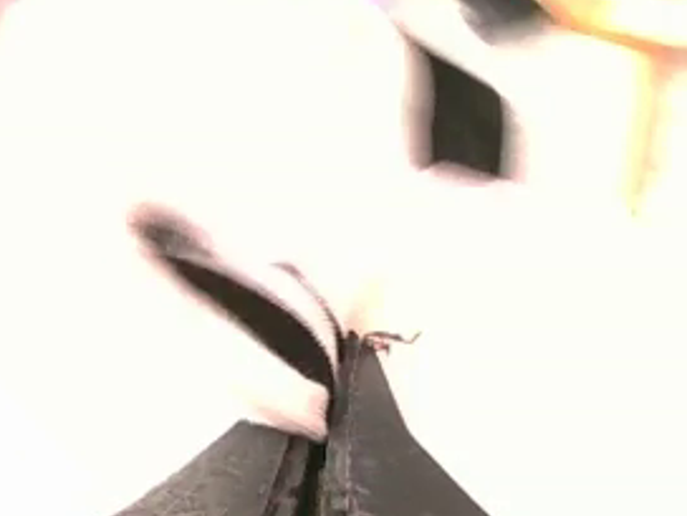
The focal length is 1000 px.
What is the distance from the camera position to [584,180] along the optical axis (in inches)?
24.03

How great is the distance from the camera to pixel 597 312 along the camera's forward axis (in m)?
0.587

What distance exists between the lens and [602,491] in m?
0.566

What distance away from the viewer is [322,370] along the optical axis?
13.1cm

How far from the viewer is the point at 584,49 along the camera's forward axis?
0.626 metres

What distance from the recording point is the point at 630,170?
0.578m

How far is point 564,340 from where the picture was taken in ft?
1.997

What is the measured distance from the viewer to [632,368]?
0.558 meters

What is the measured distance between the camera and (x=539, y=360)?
62.5 centimetres

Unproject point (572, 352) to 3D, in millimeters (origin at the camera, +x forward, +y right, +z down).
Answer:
(601, 139, 57)

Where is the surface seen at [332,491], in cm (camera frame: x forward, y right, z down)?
(9.1, -0.1, 2.1)
